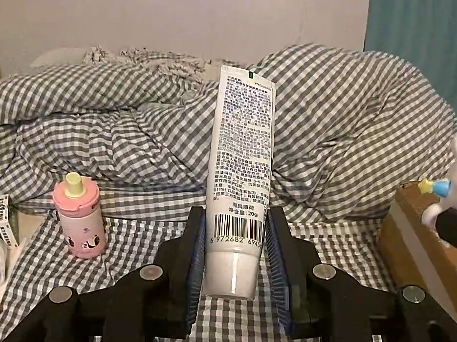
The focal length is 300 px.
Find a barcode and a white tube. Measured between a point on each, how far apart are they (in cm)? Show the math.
Barcode: at (226, 224), depth: about 11.5 cm
White tube: at (242, 138), depth: about 13.6 cm
Offset in the image plane: about 3.4 cm
Depth offset = 13.6 - 11.5 = 2.1 cm
Straight-line distance = sqrt(offset in the image plane^2 + depth offset^2) = sqrt(3.4^2 + 2.1^2) = 4.0 cm
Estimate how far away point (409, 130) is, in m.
0.568
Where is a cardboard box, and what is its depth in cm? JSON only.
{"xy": [413, 251], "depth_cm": 37.7}
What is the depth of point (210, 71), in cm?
83.1
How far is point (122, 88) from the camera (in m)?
0.618
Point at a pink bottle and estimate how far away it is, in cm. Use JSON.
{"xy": [76, 196], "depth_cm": 43.7}
